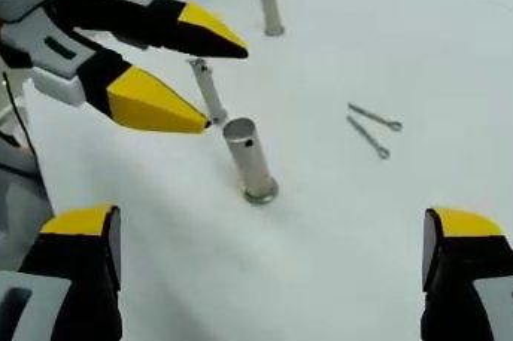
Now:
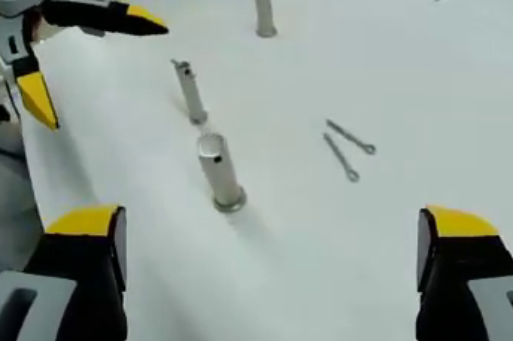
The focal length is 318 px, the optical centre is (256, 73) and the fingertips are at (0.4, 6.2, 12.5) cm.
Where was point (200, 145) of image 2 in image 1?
[227, 133]
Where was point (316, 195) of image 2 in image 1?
[349, 176]
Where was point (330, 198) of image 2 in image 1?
[362, 178]
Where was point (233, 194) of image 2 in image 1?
[265, 185]
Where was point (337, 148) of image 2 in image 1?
[363, 128]
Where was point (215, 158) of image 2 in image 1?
[246, 143]
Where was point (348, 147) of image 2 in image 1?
[373, 127]
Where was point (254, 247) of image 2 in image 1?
[289, 237]
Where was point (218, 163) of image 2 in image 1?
[249, 147]
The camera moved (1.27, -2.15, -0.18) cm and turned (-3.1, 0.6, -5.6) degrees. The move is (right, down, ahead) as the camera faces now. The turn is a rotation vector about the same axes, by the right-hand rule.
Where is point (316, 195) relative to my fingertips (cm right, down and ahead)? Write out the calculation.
Match in image 1: (349, 176)
Lens distortion: small
Without the rotation = (349, 176) rotated by (3.1, -0.6, 5.6) degrees = (334, 165)
Disparity in y = 165 - 195 = -30 px
Pixels from centre = 165 - 73 = 92 px
Depth = (focal length * move down - pixels from centre * move ahead) / disparity = (318 * (-2.15) - 92 * (-0.18)) / (-30) = (-683.7 - (-16.56)) / (-30) = -667.14 / (-30) = 22.2 cm
Right of the camera ≈ 4.5 cm
Down from the camera ≈ 9.1 cm
Offset = (right, down, depth) - fingertips = (4.5, 9.1, 22.2) - (0.4, 6.2, 12.5) = (4.1, 2.9, 9.7) cm
Between the fingers? no
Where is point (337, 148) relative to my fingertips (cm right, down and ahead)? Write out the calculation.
Match in image 1: (363, 128)
Lens distortion: small
Without the rotation = (363, 128) rotated by (3.1, -0.6, 5.6) degrees = (353, 120)
Disparity in y = 120 - 148 = -28 px
Pixels from centre = 120 - 73 = 47 px
Depth = (focal length * move down - pixels from centre * move ahead) / disparity = (318 * (-2.15) - 47 * (-0.18)) / (-28) = (-683.7 - (-8.46)) / (-28) = -675.24 / (-28) = 24.1 cm
Right of the camera ≈ 6.4 cm
Down from the camera ≈ 5.9 cm
Offset = (right, down, depth) - fingertips = (6.4, 5.9, 24.1) - (0.4, 6.2, 12.5) = (6.0, -0.3, 11.6) cm
Between the fingers? no
